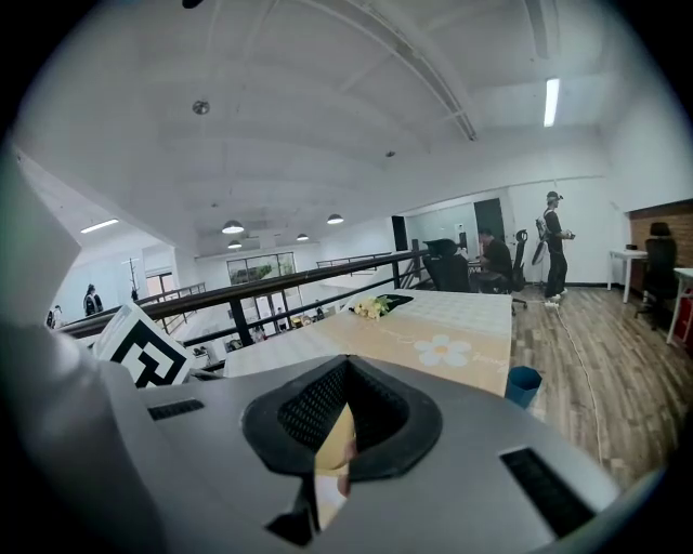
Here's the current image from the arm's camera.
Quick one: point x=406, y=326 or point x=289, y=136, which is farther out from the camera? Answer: point x=289, y=136
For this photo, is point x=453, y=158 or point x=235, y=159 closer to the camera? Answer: point x=235, y=159
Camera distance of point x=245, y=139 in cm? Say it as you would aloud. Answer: two hundred twenty-two centimetres
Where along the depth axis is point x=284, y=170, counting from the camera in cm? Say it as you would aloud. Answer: three hundred fifty-eight centimetres
